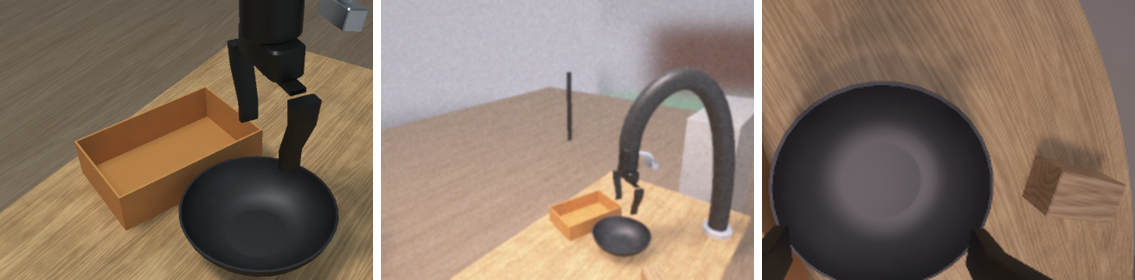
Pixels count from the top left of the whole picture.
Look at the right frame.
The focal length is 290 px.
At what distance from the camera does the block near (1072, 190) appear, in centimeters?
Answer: About 26.0 cm.
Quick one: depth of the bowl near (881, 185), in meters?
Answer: 0.258 m or so.
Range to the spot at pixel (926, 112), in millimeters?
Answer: Its depth is about 235 mm.
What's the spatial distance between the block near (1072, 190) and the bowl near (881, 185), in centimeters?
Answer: Around 18.3 cm, point to point.
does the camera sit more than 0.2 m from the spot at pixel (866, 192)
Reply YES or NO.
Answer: YES
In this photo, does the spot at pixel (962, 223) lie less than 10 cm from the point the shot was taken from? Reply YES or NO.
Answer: NO
